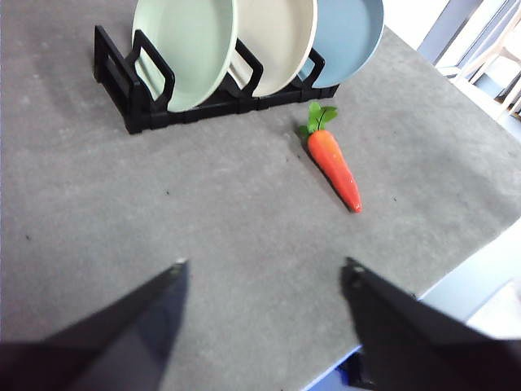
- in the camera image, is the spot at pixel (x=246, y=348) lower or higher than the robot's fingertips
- Lower
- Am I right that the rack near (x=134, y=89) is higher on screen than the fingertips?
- Yes
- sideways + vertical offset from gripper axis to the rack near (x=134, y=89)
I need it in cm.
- Left by 15.4 centimetres and up by 3.7 centimetres
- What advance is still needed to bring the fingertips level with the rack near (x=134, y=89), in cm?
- Approx. 33.5 centimetres
